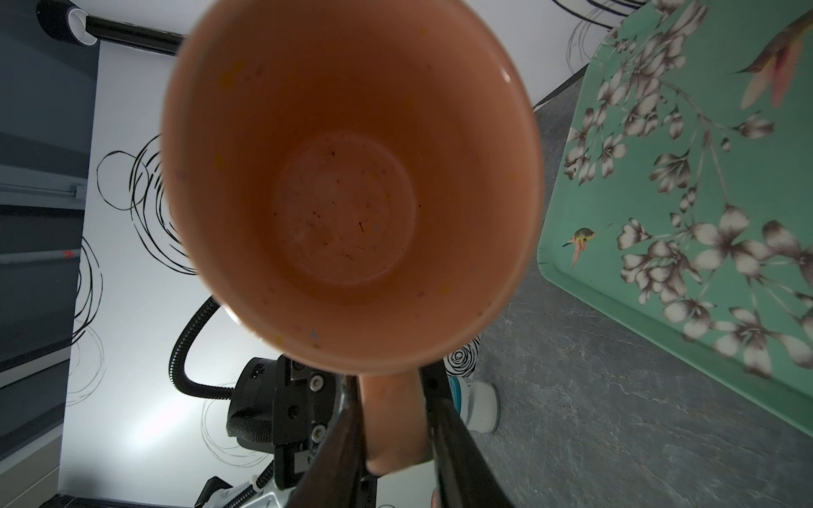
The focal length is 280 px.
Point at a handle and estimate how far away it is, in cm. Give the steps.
Position in the image: (396, 422)
Edge pixels: (364, 425), (426, 419)
Size in the image = √((426 - 364)² + (425 - 419)²) = 62 px
Physical size ≈ 1.7 cm
Depth = focal length · physical size / size in the image = 280 · 1.7 / 62 = 7.7 cm
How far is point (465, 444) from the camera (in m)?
0.07
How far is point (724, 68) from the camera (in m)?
0.24
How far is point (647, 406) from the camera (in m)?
0.26
